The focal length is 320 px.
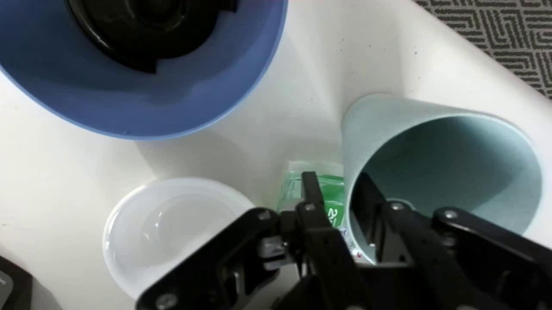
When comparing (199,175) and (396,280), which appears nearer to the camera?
(396,280)

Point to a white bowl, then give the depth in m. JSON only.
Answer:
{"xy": [173, 237], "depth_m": 0.286}

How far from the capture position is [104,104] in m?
0.206

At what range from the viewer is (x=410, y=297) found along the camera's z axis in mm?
84

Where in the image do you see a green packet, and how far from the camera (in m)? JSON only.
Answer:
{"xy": [333, 194], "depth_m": 0.247}

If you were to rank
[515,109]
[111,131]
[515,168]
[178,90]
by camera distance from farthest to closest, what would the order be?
[515,109], [178,90], [111,131], [515,168]

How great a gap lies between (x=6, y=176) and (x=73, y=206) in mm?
57

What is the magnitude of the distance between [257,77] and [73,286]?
0.279 metres

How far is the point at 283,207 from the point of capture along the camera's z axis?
0.900ft

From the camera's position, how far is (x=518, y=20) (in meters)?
1.119

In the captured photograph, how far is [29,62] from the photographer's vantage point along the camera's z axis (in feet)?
0.613

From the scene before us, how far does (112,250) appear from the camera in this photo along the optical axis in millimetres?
258

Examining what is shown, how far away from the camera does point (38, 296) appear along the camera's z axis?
0.305 m

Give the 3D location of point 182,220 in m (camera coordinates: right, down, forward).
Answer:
(-0.085, 0.057, 0.281)

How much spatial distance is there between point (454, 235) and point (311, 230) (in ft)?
0.177

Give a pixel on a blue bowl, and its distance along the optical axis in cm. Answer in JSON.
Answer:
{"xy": [202, 103], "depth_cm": 21.7}

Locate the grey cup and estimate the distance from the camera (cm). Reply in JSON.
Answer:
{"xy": [431, 167], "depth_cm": 23.2}

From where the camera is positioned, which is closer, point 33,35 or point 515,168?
point 515,168

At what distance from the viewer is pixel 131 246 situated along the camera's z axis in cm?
26.9

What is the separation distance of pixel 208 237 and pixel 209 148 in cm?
8.5

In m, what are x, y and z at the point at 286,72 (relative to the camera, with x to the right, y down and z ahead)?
(0.006, -0.066, 0.247)
